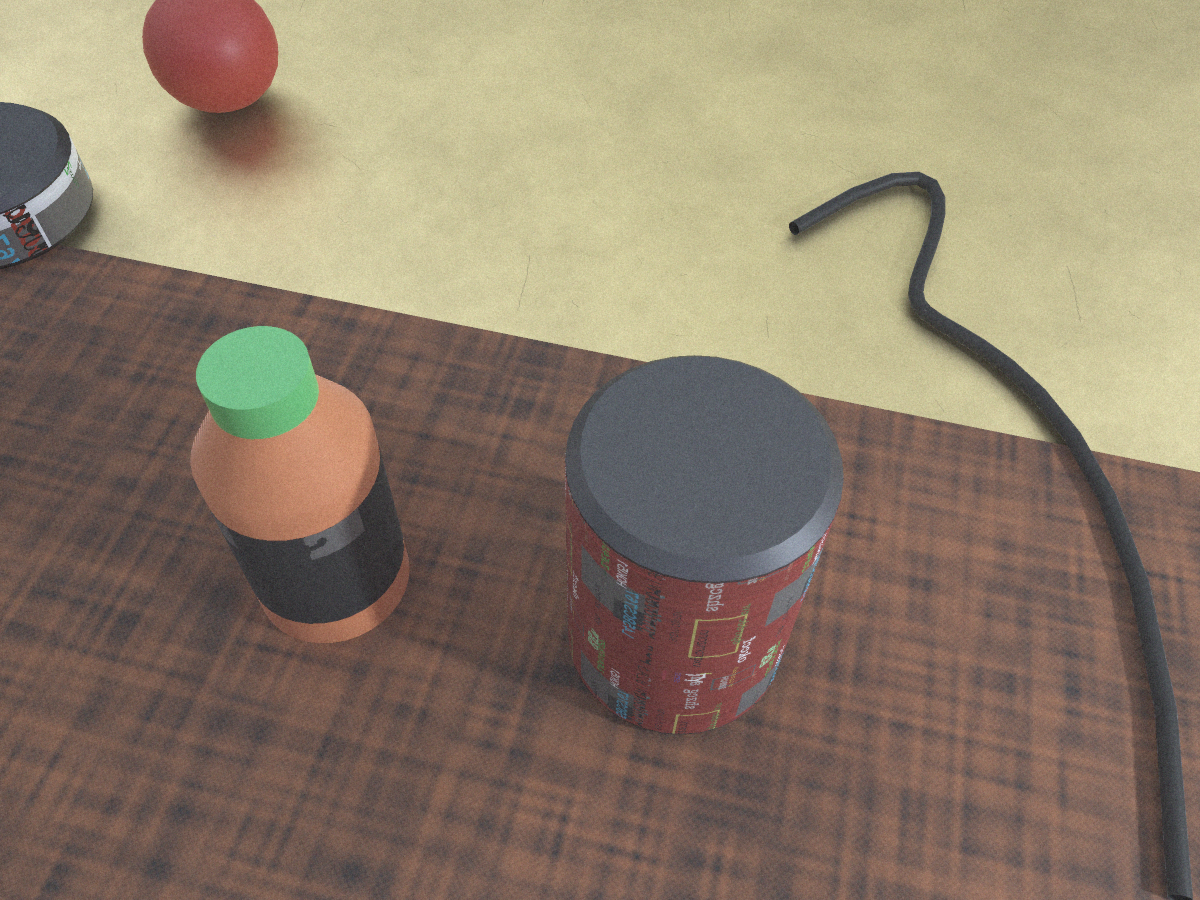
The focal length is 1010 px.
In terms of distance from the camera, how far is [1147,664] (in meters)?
0.35

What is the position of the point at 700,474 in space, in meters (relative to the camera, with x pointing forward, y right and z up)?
(0.262, 0.026, -0.006)

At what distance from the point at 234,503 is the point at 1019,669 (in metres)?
0.26

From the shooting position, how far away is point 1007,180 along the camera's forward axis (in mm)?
508

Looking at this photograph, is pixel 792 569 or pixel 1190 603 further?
pixel 1190 603

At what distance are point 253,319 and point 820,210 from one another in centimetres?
26.5

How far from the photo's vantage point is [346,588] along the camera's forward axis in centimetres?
32.7

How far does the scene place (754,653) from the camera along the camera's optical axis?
0.953 feet

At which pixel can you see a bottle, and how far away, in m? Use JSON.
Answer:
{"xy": [298, 487], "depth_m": 0.285}

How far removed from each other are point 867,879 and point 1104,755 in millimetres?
93

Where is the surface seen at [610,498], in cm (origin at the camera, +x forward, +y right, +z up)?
(25.7, 0.3, -1.2)

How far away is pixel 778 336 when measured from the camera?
0.44 metres

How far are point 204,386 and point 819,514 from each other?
165 millimetres

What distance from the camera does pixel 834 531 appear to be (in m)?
0.38

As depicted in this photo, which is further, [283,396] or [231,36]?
[231,36]

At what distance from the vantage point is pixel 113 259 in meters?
0.46

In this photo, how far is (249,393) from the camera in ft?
0.88
